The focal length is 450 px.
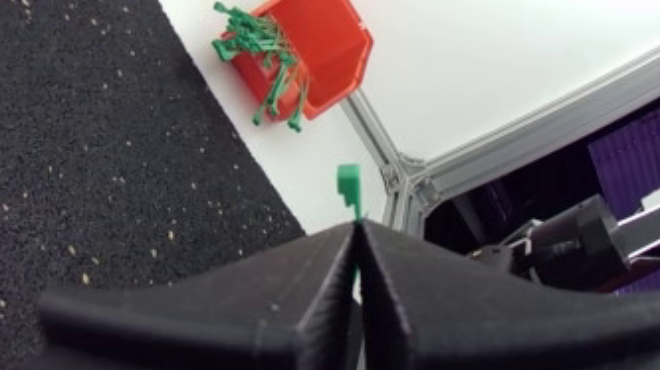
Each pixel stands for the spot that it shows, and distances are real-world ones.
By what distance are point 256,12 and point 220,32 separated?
88 mm

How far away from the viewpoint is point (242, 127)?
1.649 ft

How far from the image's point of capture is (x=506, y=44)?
717mm

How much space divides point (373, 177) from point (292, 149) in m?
0.254

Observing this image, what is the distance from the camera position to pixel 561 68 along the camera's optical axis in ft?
2.342

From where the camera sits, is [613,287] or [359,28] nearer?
[359,28]

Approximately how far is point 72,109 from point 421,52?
24.26 inches

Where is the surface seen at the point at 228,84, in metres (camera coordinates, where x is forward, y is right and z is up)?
(0.508, -0.120, 0.116)

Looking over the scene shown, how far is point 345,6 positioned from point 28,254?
55.6cm

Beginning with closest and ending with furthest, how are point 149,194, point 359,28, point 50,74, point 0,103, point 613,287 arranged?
point 0,103 < point 50,74 < point 149,194 < point 359,28 < point 613,287

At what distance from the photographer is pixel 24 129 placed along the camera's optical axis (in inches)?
9.70

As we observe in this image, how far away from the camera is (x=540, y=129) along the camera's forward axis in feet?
2.455

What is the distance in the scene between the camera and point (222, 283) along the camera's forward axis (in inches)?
2.37

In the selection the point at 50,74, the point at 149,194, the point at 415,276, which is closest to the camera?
the point at 415,276

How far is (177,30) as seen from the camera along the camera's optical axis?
0.450 m

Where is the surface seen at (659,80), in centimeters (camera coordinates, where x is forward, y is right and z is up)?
(65.1, 60.6, 16.9)

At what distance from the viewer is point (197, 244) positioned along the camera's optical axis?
0.360 m

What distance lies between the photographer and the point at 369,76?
2.626ft

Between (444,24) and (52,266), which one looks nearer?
(52,266)

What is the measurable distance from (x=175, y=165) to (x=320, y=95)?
0.774 ft

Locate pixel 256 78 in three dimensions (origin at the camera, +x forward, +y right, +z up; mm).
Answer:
(525, -89, 127)

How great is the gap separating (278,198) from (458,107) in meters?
0.448

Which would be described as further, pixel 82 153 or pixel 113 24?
pixel 113 24
